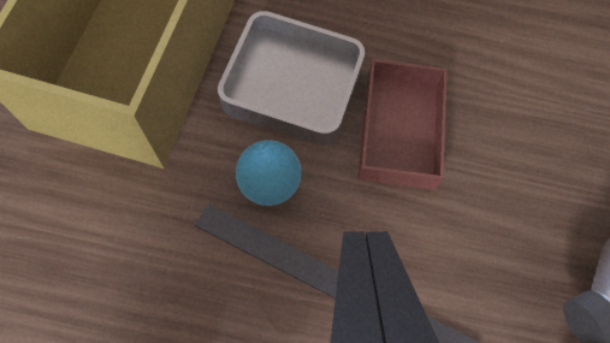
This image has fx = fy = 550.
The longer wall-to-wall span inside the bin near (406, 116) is 8 centimeters.
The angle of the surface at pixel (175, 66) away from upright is 0°.
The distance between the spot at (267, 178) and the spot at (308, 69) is 10 centimeters.
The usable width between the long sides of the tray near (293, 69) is 7 centimeters.
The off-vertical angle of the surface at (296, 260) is 90°.
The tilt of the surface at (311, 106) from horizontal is 0°.
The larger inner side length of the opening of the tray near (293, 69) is 8 centimeters.
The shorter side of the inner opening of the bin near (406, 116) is 5 centimeters.
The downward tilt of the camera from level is 69°.
